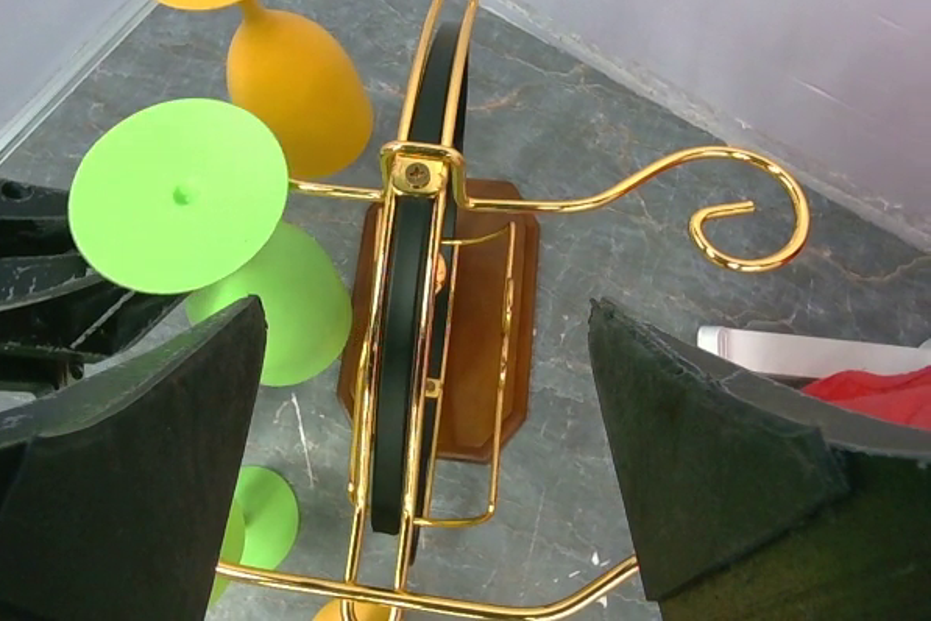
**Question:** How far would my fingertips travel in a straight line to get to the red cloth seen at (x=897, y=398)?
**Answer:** Close to 26.8 centimeters.

